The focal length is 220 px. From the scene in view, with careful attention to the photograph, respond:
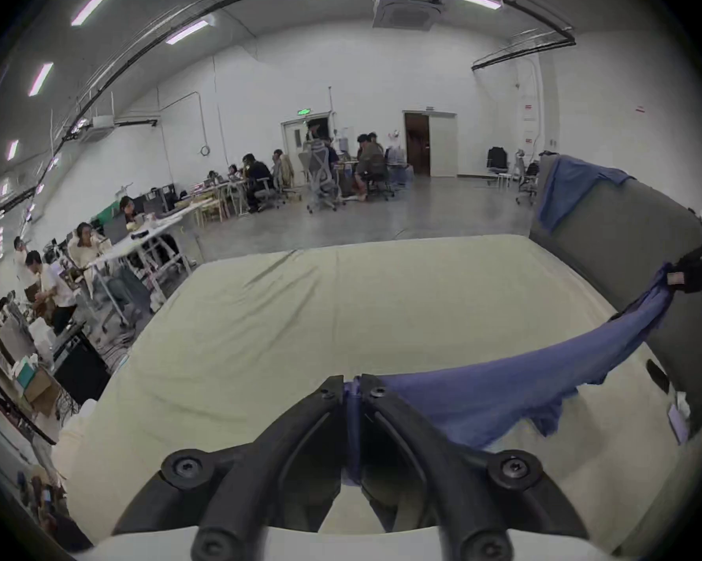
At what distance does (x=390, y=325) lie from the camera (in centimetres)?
63.6

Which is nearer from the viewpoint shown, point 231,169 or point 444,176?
point 231,169

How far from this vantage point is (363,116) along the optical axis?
5.232m

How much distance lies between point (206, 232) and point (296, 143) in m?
3.799

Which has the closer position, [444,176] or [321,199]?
[321,199]

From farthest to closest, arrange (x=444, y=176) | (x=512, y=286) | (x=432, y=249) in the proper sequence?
1. (x=444, y=176)
2. (x=432, y=249)
3. (x=512, y=286)

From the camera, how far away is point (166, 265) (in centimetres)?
120.7

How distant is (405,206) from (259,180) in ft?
9.357

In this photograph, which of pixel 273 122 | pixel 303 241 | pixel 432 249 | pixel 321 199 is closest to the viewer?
pixel 432 249

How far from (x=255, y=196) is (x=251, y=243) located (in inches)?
70.23

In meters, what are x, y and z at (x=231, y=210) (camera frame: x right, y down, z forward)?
(-2.759, -1.618, 4.575)

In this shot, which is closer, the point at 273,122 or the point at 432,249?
the point at 432,249

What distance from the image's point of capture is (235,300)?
0.800 meters

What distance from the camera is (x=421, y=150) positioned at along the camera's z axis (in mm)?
5879

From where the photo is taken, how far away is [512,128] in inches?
195.96

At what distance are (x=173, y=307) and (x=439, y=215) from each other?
3.357 metres

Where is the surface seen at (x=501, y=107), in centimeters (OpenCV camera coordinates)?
(481.1, -548.6, 464.2)

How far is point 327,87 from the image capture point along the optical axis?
4.695 metres

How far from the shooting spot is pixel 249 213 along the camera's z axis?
4309mm

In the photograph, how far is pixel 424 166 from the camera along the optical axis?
6167mm

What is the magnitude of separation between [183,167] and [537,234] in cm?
889.7

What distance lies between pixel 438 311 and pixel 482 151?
759.1cm

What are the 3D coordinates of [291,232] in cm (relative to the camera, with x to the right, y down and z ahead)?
(-81.6, -65.8, 298.0)
